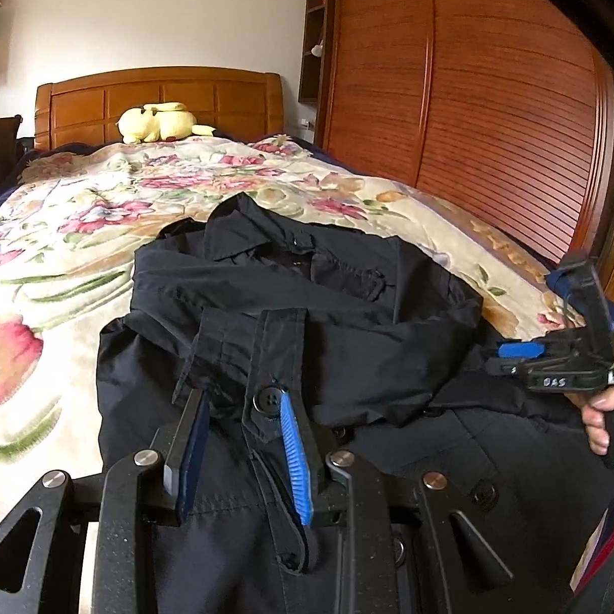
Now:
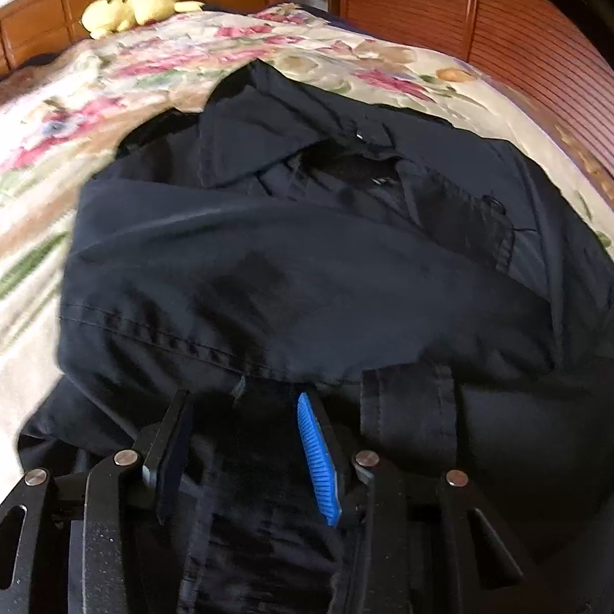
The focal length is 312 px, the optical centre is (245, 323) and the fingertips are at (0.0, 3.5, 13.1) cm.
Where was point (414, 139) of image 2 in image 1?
[328, 242]
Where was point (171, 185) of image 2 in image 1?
[189, 255]
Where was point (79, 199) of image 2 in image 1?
[134, 256]
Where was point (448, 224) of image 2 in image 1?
[334, 281]
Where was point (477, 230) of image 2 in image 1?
[354, 284]
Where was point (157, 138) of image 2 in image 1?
[181, 233]
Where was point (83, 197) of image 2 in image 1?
[140, 254]
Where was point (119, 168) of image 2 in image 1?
[160, 244]
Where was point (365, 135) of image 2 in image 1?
[297, 241]
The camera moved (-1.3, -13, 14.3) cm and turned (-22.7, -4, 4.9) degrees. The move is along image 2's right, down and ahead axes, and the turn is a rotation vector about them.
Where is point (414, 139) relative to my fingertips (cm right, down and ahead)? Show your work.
In image 1: (328, 242)
Lens distortion: too large to triangulate
Estimated depth ≈ 20.4 cm
Right of the camera ≈ 14.6 cm
Down from the camera ≈ -15.8 cm
Offset = (right, down, depth) - fingertips = (14.6, -15.8, 20.4) - (0.0, 3.5, 13.1) = (14.6, -19.3, 7.3) cm
Between the fingers? no
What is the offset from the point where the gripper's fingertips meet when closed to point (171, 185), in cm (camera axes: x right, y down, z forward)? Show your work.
In image 1: (189, 255)
Lens distortion: too large to triangulate
Estimated depth ≈ 16.6 cm
Right of the camera ≈ -4.3 cm
Down from the camera ≈ -8.0 cm
Offset = (right, down, depth) - fingertips = (-4.3, -8.0, 16.6) - (0.0, 3.5, 13.1) = (-4.3, -11.5, 3.5) cm
Between the fingers? no
